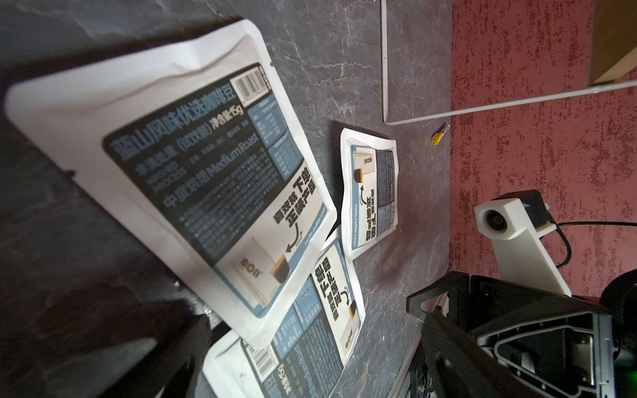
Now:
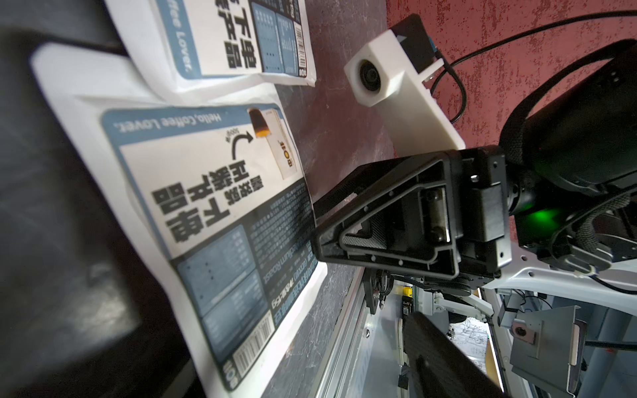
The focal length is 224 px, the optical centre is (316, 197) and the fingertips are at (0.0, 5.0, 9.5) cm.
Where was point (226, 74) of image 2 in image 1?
[364, 244]
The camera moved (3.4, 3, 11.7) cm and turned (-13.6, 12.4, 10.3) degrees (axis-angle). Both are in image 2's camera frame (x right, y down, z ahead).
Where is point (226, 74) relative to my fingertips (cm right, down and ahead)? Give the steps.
In image 1: (364, 244)
Lens distortion: small, but non-square pixels can throw off triangulation
Depth ≈ 8.4 cm
Right of the camera ≈ -3.3 cm
Down from the camera ≈ -4.3 cm
From the fingertips = (right, down, depth) - fingertips = (-3.3, -4.3, 8.4) - (0.0, 5.0, 9.5) = (-3.3, -9.3, -1.1) cm
Between the fingers? no
